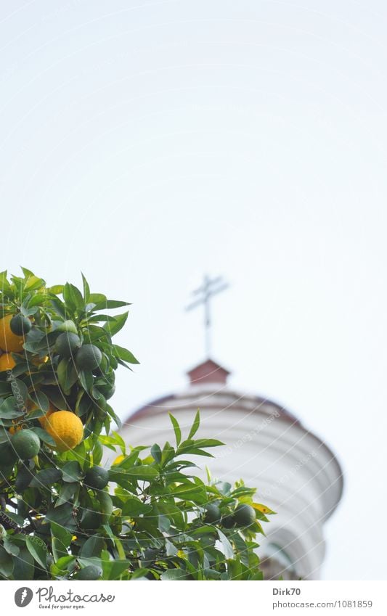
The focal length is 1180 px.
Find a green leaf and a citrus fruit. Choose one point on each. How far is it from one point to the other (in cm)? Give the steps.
Green leaf: at (67, 374), depth ≈ 212.4 cm
Citrus fruit: at (64, 429), depth ≈ 207.4 cm
Gap in the image plane ≈ 9.4 cm
Depth gap = 212.4 - 207.4 = 5.0 cm
Distance = sqrt(gap in the image plane^2 + depth gap^2) = sqrt(9.4^2 + 5.0^2) = 10.6 cm
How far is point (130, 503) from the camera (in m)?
2.149
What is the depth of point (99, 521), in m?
2.129
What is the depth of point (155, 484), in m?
2.210
